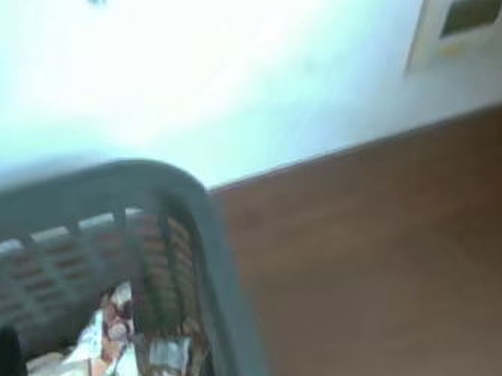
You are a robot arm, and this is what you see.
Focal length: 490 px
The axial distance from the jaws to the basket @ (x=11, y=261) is 265mm.
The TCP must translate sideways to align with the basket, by 230mm to the left.
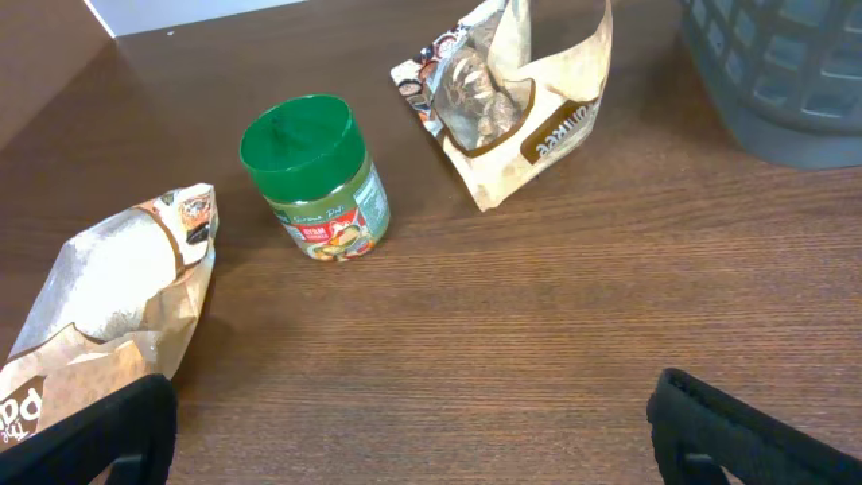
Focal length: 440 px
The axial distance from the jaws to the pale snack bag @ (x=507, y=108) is 234mm.
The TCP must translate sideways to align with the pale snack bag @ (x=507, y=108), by 51mm to the right.
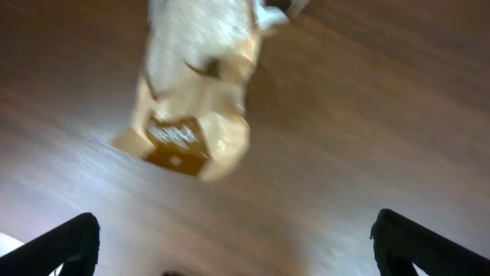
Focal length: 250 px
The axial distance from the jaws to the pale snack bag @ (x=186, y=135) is 109mm.
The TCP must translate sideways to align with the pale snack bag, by 47mm to the left.
